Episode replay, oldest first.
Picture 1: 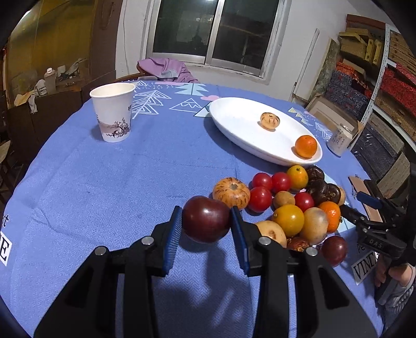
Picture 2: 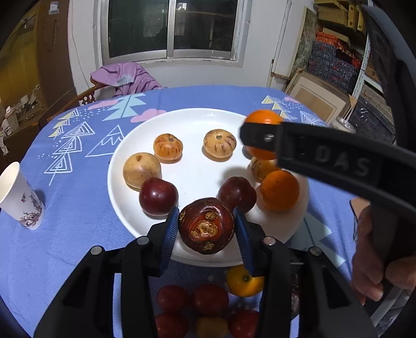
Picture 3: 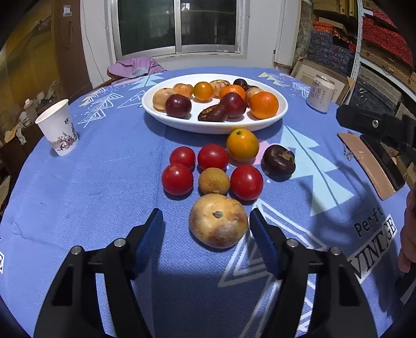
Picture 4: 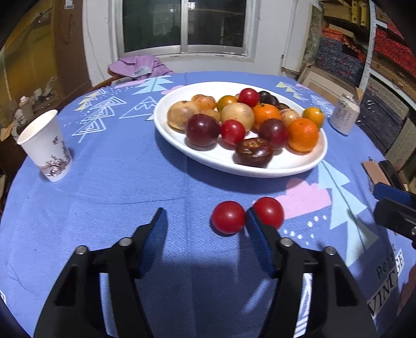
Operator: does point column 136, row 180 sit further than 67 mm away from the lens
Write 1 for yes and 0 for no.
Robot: 1
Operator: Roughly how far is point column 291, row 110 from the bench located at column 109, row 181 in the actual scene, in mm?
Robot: 267
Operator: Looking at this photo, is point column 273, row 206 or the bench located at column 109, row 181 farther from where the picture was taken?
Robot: bench located at column 109, row 181
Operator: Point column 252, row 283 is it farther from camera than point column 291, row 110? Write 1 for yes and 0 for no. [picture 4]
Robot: 0
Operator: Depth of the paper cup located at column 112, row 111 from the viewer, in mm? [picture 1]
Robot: 186
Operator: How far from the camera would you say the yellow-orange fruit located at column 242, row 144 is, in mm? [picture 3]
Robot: 160
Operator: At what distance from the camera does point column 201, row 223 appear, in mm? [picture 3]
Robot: 106
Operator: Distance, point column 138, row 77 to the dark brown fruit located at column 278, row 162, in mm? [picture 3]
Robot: 1038
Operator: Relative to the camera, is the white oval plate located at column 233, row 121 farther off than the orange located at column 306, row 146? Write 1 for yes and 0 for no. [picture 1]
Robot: 1
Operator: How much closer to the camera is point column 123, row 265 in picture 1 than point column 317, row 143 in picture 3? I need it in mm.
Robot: 154
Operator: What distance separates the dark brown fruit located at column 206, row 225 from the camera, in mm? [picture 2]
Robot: 99
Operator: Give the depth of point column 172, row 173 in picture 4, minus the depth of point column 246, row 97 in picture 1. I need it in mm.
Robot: -329
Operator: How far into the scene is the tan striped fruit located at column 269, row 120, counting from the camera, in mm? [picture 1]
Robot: 316
